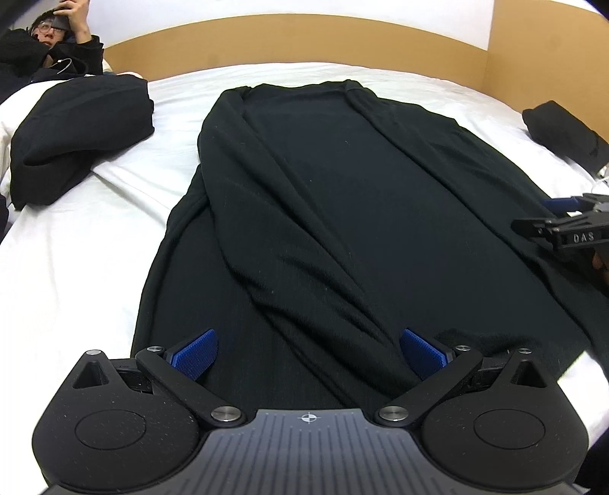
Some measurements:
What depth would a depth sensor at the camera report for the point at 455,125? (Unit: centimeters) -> I'd estimate 40.9 cm.
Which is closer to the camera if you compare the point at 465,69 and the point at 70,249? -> The point at 70,249 is closer to the camera.
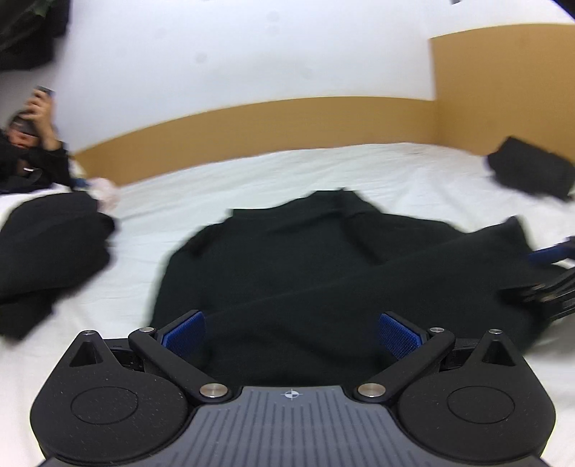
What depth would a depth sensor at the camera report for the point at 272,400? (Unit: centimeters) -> I'd estimate 5.7 cm.
